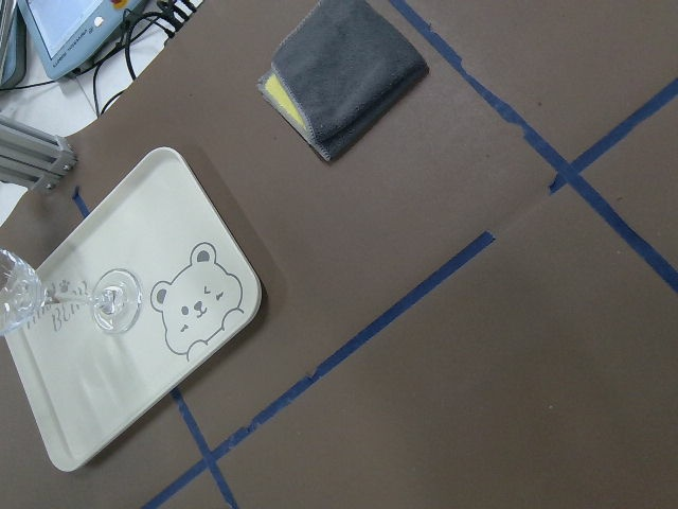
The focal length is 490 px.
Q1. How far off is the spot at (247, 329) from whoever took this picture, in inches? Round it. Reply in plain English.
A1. The camera sees the spot at (247, 329) at a depth of 18 in.

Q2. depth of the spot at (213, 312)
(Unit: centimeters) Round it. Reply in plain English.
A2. The estimated depth of the spot at (213, 312) from the camera is 47 cm.

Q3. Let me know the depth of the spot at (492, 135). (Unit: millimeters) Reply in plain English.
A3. The distance between the lens and the spot at (492, 135) is 394 mm.

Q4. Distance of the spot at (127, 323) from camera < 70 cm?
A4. yes

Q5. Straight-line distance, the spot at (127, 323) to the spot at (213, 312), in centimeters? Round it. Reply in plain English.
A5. A string stretched from the spot at (127, 323) to the spot at (213, 312) would measure 11 cm.

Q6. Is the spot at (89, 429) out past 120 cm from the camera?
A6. no

